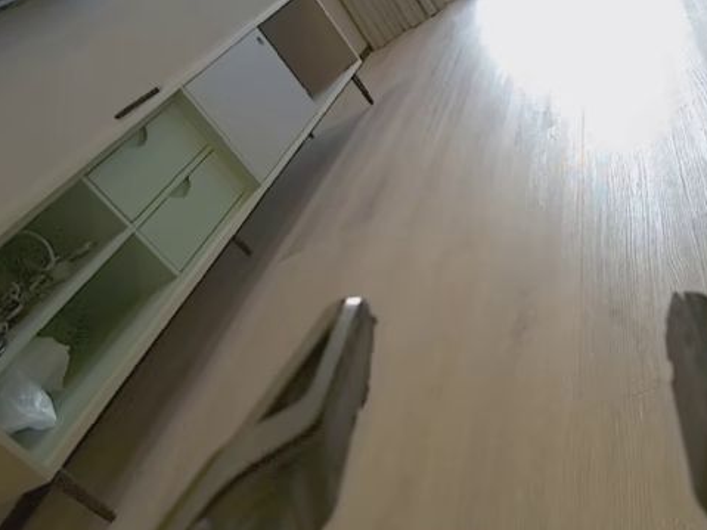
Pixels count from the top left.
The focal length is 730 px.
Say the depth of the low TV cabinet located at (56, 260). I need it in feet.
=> 5.4
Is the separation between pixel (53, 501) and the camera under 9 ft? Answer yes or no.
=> Yes.
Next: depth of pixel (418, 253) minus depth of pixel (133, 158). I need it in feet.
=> -0.8
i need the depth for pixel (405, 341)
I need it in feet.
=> 4.1
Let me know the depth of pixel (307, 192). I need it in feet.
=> 7.7
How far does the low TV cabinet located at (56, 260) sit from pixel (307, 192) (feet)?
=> 2.8
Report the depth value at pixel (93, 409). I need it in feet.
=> 4.8
